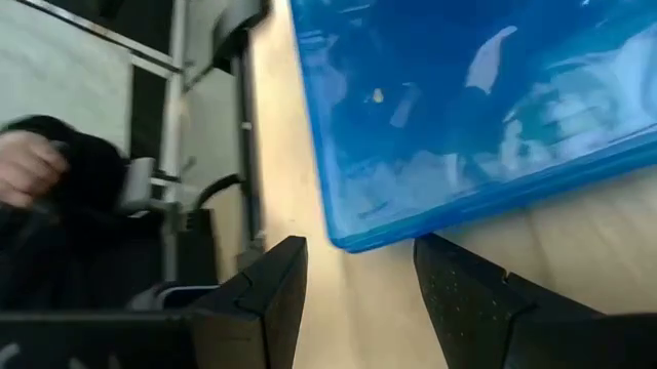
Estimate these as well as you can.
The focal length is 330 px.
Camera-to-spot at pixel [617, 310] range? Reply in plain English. About 4 inches.
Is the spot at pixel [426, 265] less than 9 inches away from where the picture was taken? yes
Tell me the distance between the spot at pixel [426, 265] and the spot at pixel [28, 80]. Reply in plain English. Close to 87 inches.
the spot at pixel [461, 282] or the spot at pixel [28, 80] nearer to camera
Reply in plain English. It looks like the spot at pixel [461, 282] is nearer.
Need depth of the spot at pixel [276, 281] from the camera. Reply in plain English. Roughly 3 inches.
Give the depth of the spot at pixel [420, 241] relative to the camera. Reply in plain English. Maybe 4 inches.
